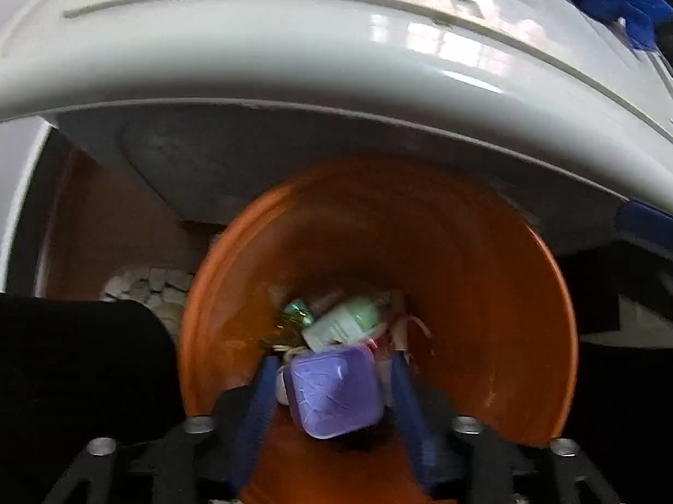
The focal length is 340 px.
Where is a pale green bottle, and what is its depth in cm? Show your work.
Position in the image: (346, 321)
Edge pixels: (302, 334), (382, 314)
Size in the image = sqrt((382 - 302)**2 + (334 - 314)**2) = 82 px
True size ~ 9.1 cm
Depth = focal length * true size / size in the image = 340 * 9.1 / 82 = 37.7 cm
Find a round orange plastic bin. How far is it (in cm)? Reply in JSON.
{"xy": [513, 310], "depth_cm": 23.7}
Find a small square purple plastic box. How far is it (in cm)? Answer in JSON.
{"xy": [335, 391], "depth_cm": 11.6}
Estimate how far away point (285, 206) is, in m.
0.18
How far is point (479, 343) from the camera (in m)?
0.29
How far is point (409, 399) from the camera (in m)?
0.09
